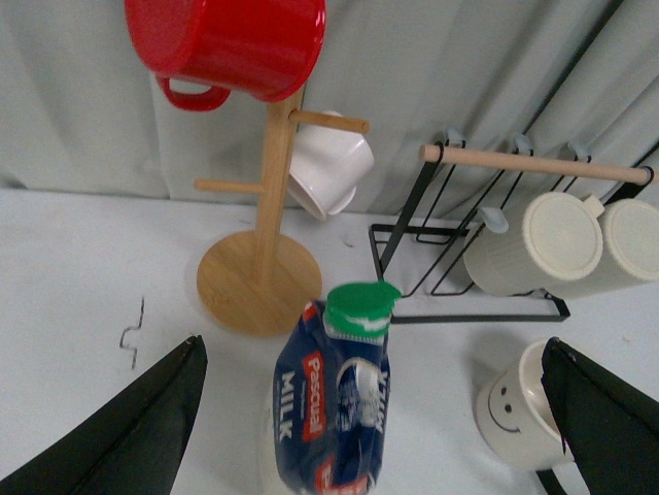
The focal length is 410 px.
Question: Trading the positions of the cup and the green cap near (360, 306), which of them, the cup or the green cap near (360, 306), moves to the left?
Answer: the green cap

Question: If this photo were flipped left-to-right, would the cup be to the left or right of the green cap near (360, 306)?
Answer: right

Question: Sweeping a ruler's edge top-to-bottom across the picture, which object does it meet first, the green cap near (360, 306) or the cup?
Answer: the cup

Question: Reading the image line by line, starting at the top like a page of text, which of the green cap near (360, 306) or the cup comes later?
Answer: the green cap

